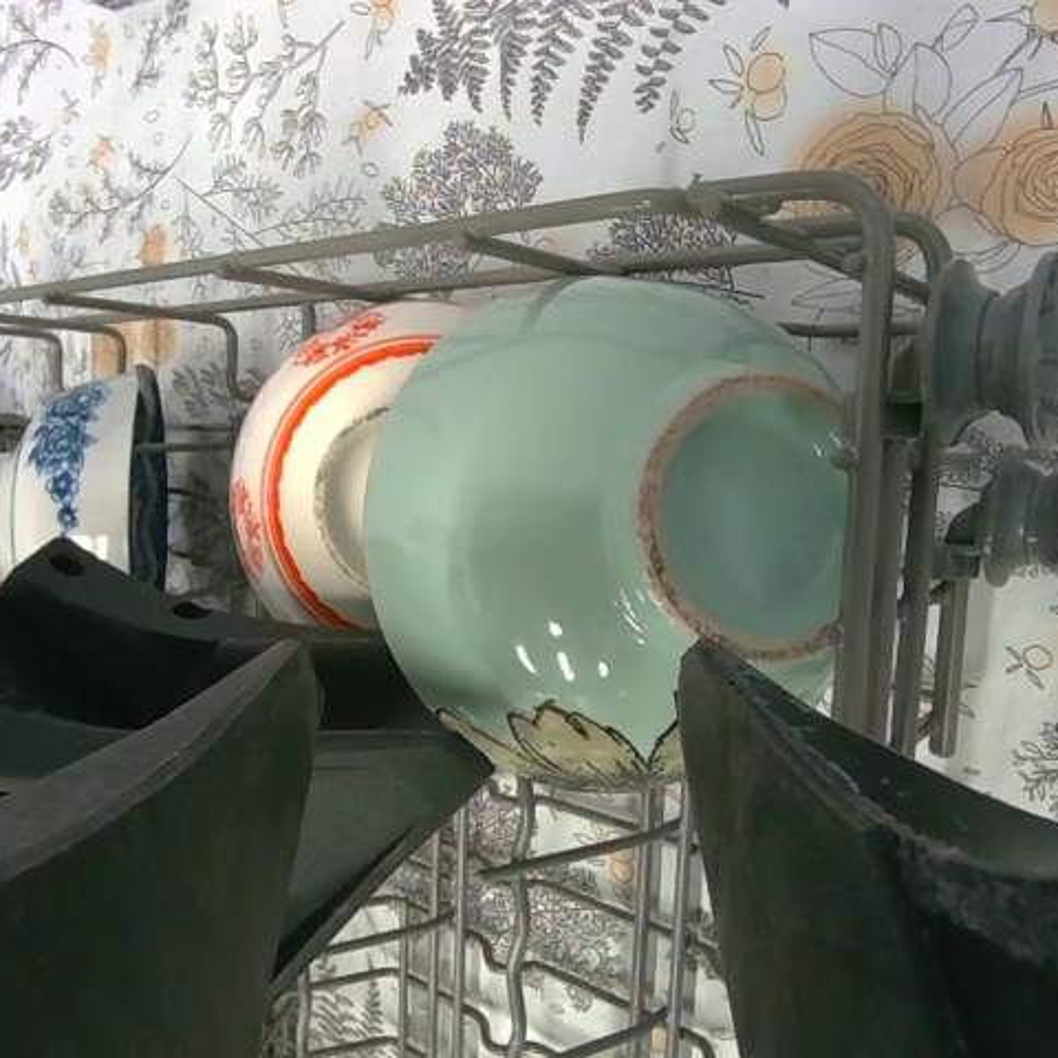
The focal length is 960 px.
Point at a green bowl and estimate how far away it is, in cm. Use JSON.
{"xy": [605, 508], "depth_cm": 17.1}
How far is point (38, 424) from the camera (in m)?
0.338
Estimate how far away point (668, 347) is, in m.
0.178
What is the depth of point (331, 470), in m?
0.227
